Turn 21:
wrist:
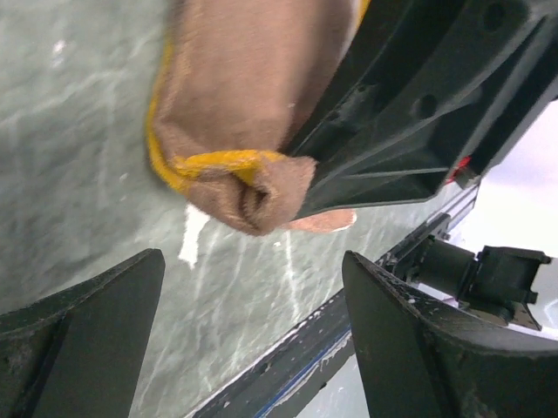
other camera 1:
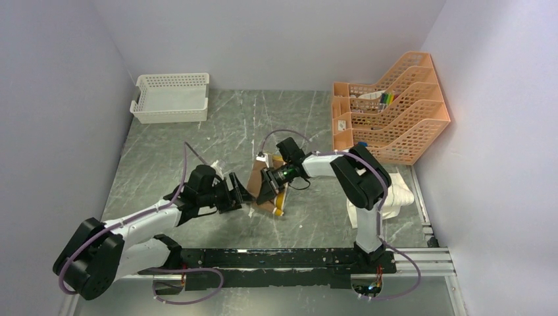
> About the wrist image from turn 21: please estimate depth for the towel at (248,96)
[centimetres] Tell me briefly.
Maybe 16.4 centimeters.
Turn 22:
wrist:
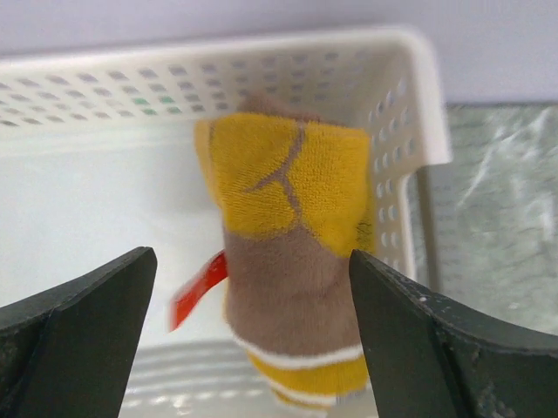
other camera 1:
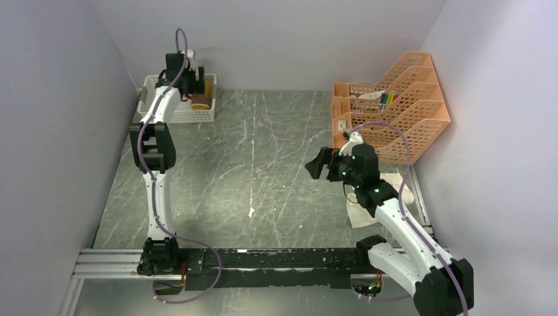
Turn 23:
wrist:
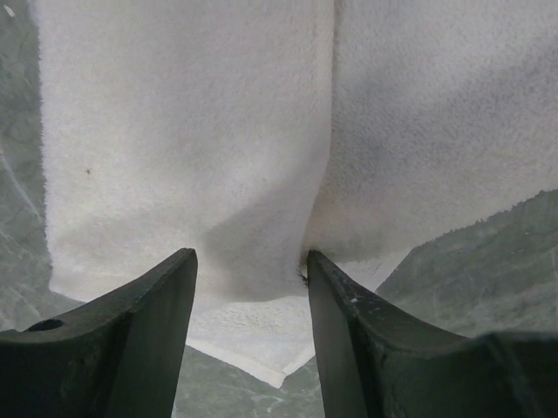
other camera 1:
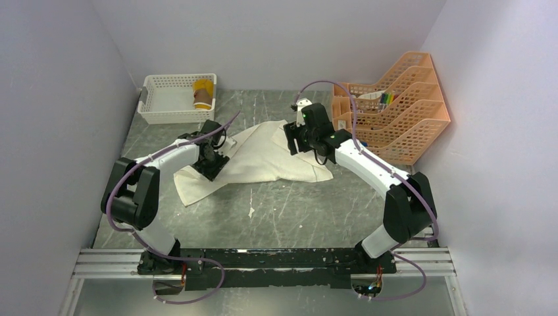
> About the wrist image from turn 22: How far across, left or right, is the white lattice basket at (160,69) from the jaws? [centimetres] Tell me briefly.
4.6 centimeters left.
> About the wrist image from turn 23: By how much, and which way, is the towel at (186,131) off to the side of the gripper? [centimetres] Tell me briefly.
2.5 centimeters left, more or less.
